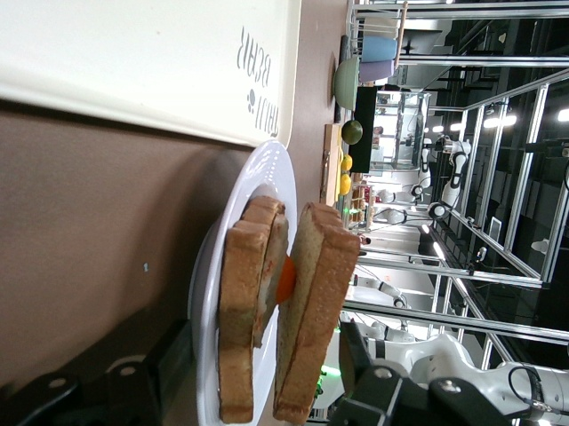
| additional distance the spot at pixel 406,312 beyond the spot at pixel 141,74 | 136.8 cm |
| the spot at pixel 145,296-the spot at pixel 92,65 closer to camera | the spot at pixel 92,65 |
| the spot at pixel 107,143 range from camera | 12.8 cm |
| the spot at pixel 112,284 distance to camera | 13.8 cm |
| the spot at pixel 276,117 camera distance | 36.0 cm |
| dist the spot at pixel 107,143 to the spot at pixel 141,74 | 3.5 cm |
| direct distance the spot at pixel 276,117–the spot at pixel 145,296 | 25.0 cm |
